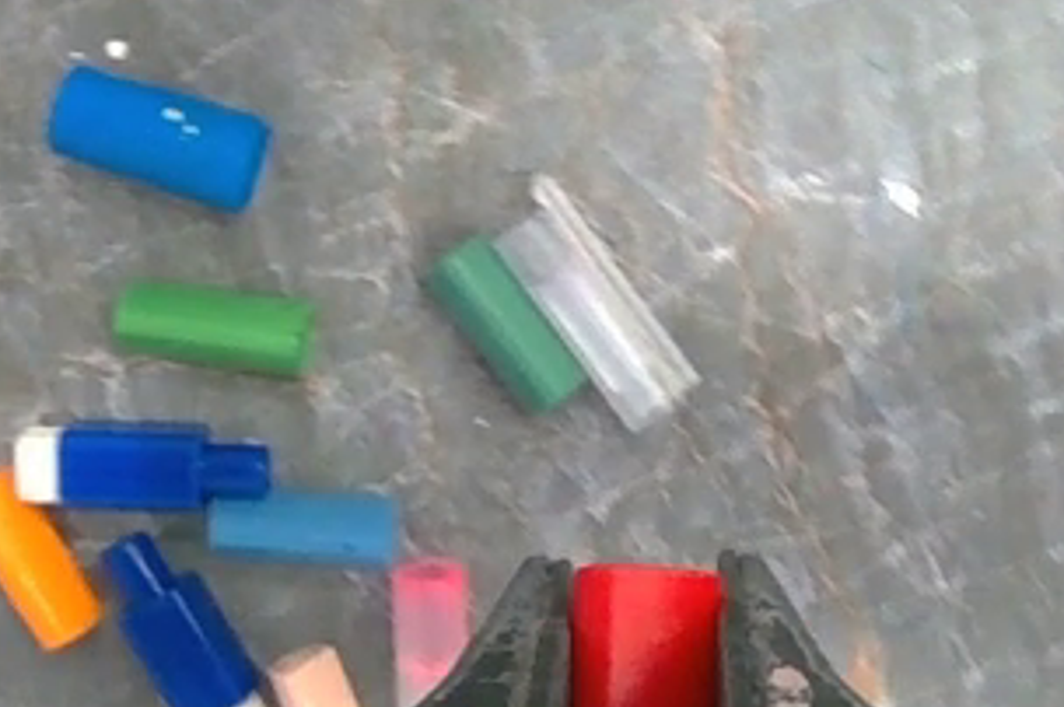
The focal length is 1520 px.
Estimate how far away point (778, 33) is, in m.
0.252
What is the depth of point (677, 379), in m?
0.257
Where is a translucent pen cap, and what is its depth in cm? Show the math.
Location: (554, 253)
Opposite edges: (530, 219), (669, 412)
Size in pixels = sqrt((669 - 530)**2 + (412 - 219)**2) = 238 px
Physical size ~ 4.0 cm
Distance from the camera = focal length * physical size / size in pixels = 1520 * 4.0 / 238 = 25.5 cm
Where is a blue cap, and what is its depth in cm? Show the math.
Location: (134, 131)
Opposite edges: (53, 101), (259, 170)
Size in pixels = sqrt((259 - 53)**2 + (170 - 101)**2) = 217 px
Physical size ~ 3.3 cm
Distance from the camera = focal length * physical size / size in pixels = 1520 * 3.3 / 217 = 23.1 cm
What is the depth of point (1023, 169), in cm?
26.0
